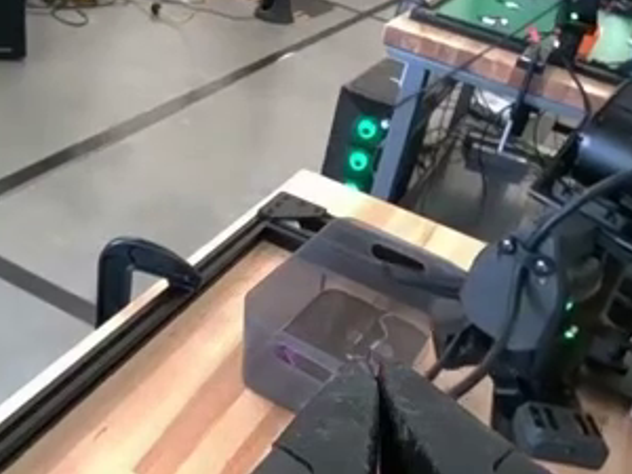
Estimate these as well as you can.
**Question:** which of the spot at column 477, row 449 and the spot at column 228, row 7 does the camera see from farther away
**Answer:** The spot at column 228, row 7

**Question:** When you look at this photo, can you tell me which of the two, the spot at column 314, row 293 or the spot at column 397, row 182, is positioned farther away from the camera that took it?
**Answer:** The spot at column 397, row 182

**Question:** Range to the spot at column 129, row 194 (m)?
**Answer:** Roughly 2.39 metres

